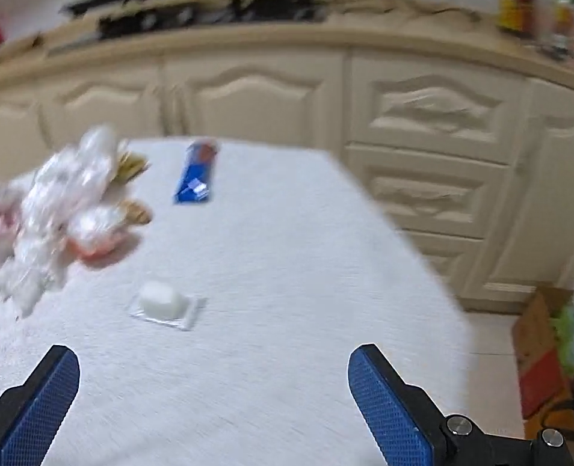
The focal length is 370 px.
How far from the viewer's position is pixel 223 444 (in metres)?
0.162

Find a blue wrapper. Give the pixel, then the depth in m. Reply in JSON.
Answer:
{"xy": [195, 180], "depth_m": 0.343}

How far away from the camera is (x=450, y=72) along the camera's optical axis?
2.095 ft

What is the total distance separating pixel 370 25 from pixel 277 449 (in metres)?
0.748

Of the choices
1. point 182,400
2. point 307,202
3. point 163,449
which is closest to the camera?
point 163,449

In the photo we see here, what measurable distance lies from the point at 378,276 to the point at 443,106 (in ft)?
1.926

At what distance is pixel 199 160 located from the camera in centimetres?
37.1

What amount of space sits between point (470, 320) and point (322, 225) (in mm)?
977

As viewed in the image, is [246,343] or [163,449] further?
[246,343]

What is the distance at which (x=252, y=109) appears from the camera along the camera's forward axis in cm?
76.6

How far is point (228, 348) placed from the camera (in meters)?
0.211

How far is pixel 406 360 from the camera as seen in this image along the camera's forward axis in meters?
0.195

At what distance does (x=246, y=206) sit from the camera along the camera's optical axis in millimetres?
320

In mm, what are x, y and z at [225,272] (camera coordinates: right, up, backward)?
(-43, -28, -261)

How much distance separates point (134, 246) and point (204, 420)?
0.166 meters

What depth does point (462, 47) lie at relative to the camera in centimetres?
59.8

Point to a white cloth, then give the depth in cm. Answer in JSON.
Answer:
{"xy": [280, 333], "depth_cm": 21.9}

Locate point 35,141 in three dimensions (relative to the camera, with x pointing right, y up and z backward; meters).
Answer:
(-0.728, 0.287, -0.891)

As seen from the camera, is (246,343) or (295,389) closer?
(295,389)

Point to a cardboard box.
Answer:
(536, 352)
